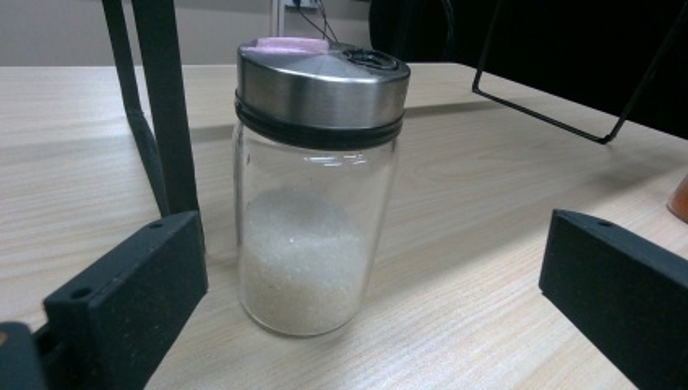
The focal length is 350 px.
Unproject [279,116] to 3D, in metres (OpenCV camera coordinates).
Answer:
(-0.016, -0.020, 0.087)

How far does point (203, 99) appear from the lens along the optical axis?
0.332 m

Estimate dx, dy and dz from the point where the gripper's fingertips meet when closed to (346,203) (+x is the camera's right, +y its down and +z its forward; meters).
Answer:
(-0.009, -0.005, -0.013)

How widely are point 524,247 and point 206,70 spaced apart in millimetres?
383

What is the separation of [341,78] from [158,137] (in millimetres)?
71

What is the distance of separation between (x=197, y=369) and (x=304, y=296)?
0.139 ft

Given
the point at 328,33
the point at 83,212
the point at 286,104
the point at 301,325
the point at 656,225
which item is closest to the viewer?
the point at 286,104

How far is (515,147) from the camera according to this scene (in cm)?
34.2

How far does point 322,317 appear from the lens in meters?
0.125

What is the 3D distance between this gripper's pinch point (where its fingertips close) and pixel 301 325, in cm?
4.7

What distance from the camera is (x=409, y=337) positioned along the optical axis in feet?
0.447

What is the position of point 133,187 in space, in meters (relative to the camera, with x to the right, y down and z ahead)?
(-0.121, -0.005, 0.202)

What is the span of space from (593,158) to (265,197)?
0.368 m

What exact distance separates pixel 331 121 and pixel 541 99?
56.5 cm

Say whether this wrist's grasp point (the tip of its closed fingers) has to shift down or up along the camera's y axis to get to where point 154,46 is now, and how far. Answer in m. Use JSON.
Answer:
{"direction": "up", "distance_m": 0.052}

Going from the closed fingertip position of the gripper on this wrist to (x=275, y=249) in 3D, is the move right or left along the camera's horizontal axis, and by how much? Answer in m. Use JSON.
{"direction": "left", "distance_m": 0.031}

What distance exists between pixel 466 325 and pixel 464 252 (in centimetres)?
5.0

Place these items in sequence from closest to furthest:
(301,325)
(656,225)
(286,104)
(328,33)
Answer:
(286,104) < (301,325) < (656,225) < (328,33)

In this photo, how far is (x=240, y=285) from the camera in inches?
5.16

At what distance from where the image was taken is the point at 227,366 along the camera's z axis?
0.117 meters

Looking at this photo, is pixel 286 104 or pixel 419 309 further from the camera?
pixel 419 309

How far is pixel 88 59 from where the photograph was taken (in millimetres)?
1369

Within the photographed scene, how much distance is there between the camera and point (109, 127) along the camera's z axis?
0.863 ft

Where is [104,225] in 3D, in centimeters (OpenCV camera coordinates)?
(-11.8, 1.4, 17.2)

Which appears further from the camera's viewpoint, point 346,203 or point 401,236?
point 401,236

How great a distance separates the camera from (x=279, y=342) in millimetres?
127

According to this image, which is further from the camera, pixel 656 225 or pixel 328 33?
pixel 328 33
